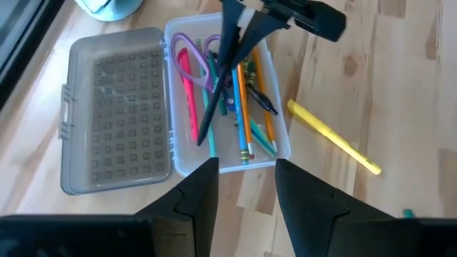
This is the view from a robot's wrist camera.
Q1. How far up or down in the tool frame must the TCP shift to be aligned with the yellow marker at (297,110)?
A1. It's 2.1cm down in the gripper's frame.

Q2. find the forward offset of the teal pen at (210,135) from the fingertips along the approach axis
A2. Estimated 18.0cm.

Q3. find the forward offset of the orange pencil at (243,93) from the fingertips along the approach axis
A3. Estimated 19.2cm.

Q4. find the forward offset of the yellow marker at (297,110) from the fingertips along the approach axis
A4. Estimated 18.9cm.

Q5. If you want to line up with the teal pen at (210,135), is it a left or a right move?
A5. left

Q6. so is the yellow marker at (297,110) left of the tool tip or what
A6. no

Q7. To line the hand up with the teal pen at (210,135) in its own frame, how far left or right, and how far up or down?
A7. It's 3.6cm left and 5.2cm down.

